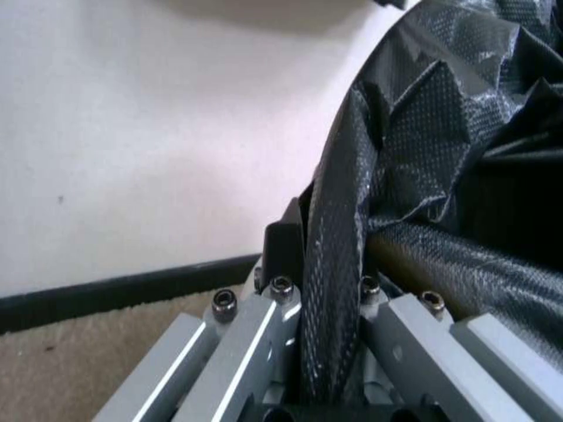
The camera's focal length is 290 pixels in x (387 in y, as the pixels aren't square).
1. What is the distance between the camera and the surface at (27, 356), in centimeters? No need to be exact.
Roughly 39 centimeters from the viewpoint.
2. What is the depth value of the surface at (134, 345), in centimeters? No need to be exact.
About 45 centimeters from the camera.
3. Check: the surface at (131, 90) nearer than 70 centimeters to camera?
yes
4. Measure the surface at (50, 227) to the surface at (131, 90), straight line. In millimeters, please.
I get 176 millimeters.
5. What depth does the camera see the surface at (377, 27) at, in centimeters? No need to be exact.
Approximately 41 centimeters.
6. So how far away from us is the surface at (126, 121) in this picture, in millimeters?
Around 325 millimeters.
